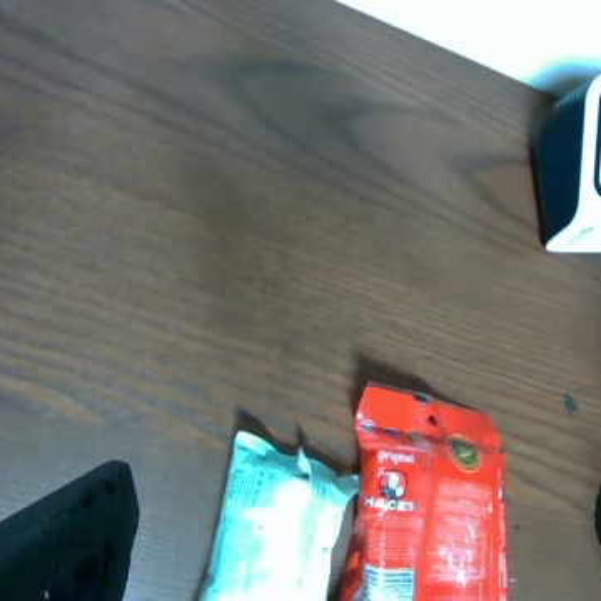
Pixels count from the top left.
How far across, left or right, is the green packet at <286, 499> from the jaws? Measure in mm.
45 mm left
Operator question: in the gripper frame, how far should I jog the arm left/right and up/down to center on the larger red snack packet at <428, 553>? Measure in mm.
41 mm right and 214 mm down
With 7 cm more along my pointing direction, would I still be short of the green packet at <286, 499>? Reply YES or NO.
YES
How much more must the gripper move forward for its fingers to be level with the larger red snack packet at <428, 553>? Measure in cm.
Approximately 16.0 cm
